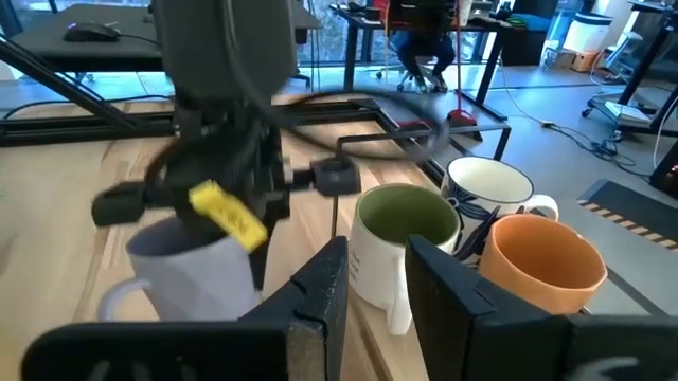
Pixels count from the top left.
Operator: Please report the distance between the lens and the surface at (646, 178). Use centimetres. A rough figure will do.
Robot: ~240 centimetres
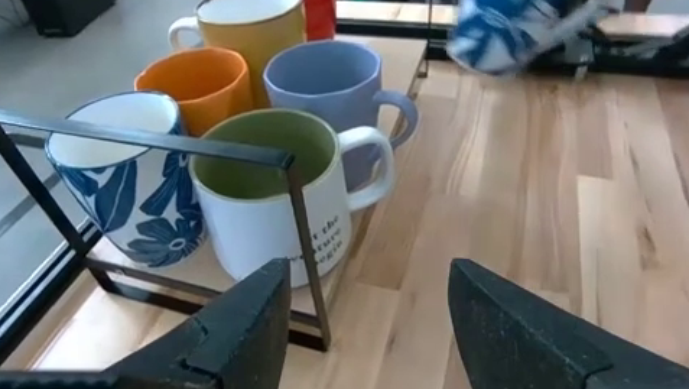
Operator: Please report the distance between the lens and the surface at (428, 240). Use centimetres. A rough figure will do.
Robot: ~40 centimetres
